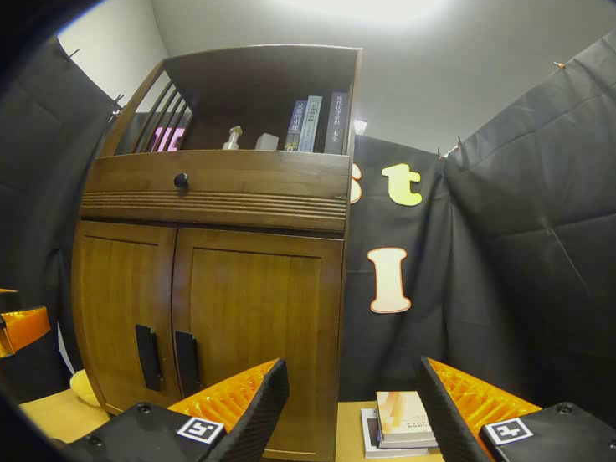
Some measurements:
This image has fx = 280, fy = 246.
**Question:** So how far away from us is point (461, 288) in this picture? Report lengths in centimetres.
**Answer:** 91.5 cm

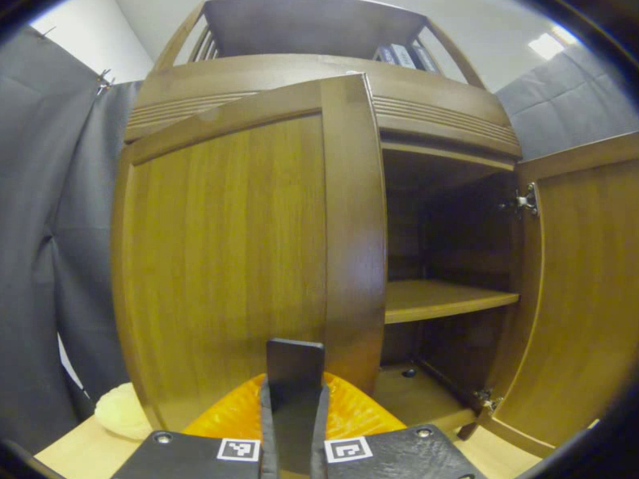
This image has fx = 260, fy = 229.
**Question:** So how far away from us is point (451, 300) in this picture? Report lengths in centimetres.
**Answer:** 38.8 cm

